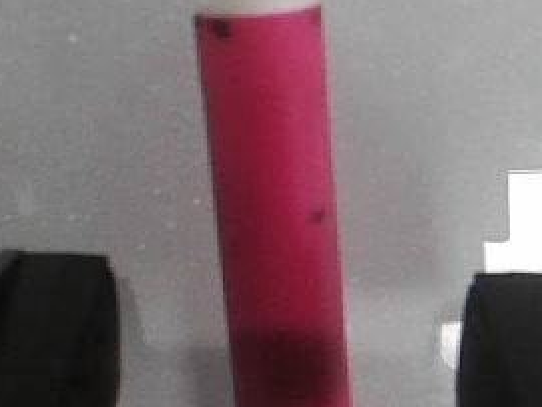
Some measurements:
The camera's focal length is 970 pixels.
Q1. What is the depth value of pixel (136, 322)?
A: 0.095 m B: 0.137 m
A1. B: 0.137 m

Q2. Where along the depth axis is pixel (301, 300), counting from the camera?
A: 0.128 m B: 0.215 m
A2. A: 0.128 m

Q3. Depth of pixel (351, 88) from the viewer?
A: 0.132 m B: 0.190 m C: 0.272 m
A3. A: 0.132 m

